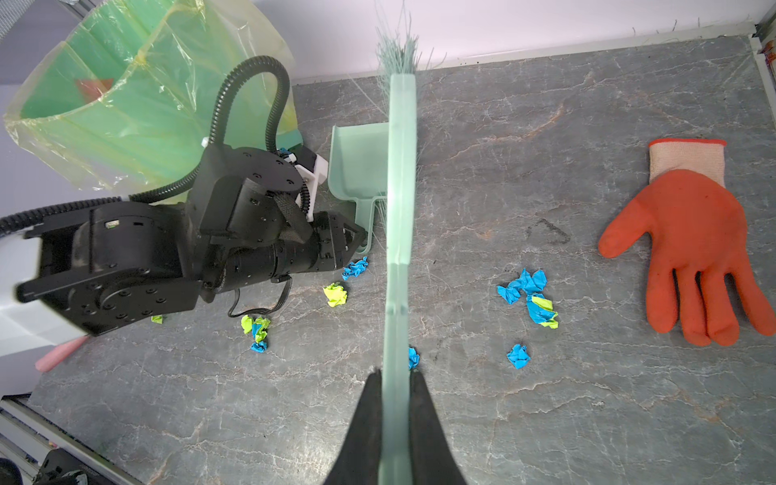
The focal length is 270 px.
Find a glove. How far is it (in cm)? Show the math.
Location: (685, 209)
Endpoints: (650, 154), (705, 345)
Size in the image = sqrt((705 - 650)^2 + (345 - 154)^2) = 199 px
Real size ≈ 20.7 cm
Depth = focal length * real size / size in the image = 270 * 20.7 / 199 = 28.1 cm
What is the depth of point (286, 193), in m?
0.216
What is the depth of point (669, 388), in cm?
26.4
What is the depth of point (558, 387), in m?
0.289
